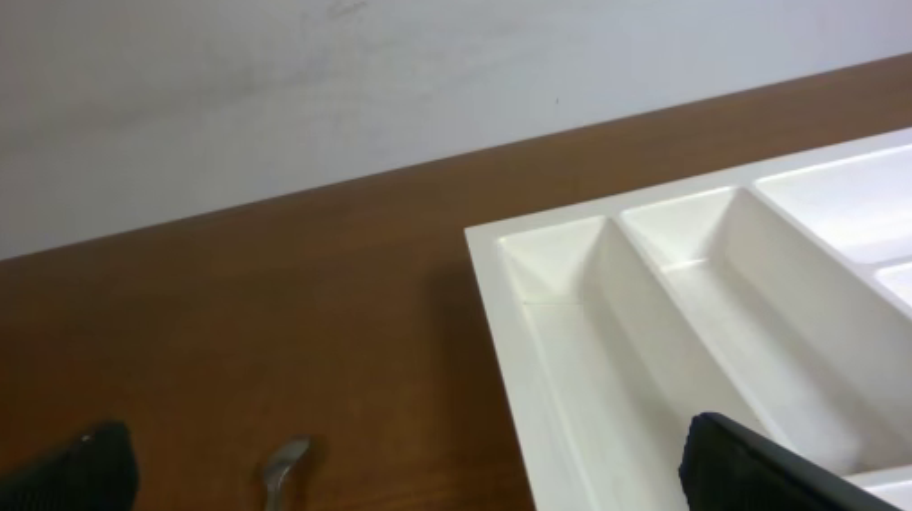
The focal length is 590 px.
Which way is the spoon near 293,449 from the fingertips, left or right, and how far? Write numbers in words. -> left by seven centimetres
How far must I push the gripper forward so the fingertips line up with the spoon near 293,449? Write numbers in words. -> seventeen centimetres
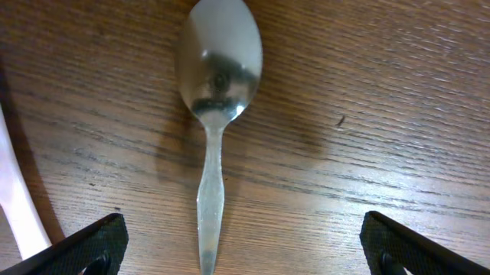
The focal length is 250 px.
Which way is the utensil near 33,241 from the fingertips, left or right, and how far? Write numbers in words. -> left by ten centimetres
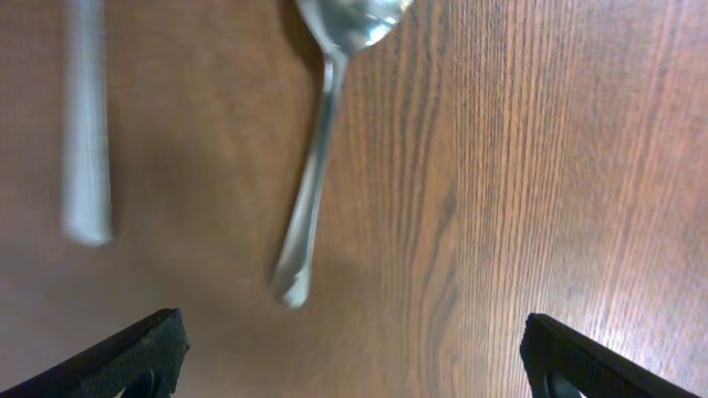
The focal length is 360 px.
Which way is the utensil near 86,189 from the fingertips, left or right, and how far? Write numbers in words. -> left by thirteen centimetres
